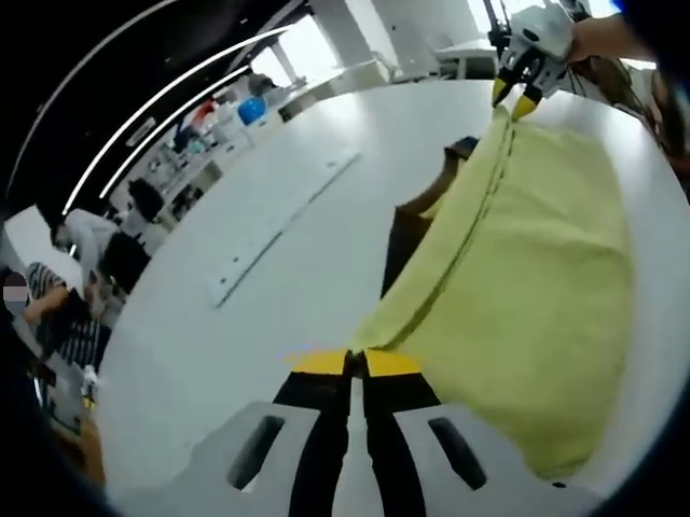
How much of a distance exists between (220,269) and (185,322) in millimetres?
97

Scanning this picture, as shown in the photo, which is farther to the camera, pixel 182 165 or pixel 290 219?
pixel 182 165

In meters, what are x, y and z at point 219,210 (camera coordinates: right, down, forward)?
(-0.305, -0.099, 0.448)

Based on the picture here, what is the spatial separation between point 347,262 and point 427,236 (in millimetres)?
73

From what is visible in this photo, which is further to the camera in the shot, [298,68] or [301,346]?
[298,68]

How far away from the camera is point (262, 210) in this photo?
0.34 meters

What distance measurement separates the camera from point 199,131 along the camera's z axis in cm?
383.8

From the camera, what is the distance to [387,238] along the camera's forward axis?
7.80 inches

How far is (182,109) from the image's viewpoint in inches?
139.70

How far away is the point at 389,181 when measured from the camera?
9.87 inches

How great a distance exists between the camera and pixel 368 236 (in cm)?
20.9

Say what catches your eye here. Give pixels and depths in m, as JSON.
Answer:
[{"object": "garment", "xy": [538, 281], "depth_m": 0.113}, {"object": "desk", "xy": [270, 269], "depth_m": 0.239}, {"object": "table", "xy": [249, 281], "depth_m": 0.242}]

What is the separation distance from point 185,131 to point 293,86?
2.81m

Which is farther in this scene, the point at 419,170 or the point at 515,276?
the point at 419,170

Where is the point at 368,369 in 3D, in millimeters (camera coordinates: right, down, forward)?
(6, 49, 89)

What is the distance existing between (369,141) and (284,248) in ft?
0.74

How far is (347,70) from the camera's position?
7.330ft

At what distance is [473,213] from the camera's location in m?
0.16
